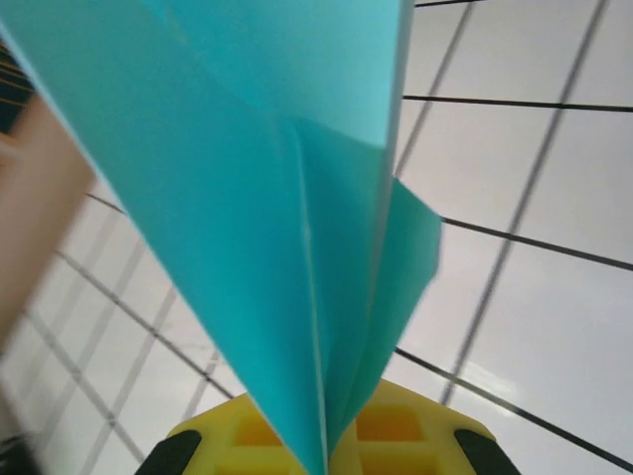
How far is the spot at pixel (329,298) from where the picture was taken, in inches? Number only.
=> 2.8
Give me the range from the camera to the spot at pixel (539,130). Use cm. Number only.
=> 27.6
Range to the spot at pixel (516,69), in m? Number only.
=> 0.301
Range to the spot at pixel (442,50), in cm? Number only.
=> 34.5
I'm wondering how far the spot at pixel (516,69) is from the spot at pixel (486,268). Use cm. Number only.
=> 15.7
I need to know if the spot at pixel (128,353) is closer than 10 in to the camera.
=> No
